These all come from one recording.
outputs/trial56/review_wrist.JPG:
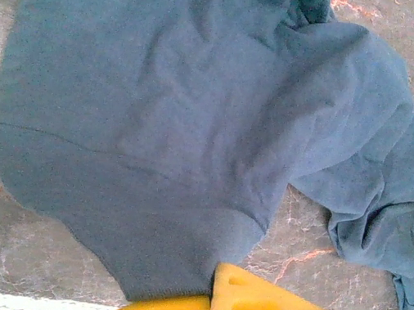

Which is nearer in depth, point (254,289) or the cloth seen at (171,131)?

point (254,289)

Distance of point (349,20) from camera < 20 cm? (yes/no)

no

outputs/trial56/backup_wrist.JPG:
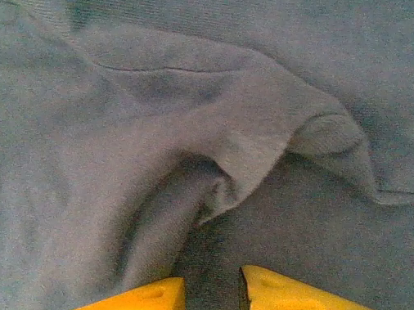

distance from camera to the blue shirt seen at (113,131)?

about 11.1 cm

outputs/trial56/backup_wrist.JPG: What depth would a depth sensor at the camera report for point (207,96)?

about 9.1 cm

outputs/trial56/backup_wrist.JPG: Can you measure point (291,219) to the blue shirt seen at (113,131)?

about 6.6 cm

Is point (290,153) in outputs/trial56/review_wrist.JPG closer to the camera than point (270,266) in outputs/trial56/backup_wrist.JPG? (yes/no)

no

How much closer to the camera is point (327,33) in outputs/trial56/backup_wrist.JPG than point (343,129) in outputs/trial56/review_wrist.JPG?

18.3 cm

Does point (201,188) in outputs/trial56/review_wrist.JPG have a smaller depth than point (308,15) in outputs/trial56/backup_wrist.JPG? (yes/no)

no

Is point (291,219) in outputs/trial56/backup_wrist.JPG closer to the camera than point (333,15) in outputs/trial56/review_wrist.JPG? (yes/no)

yes

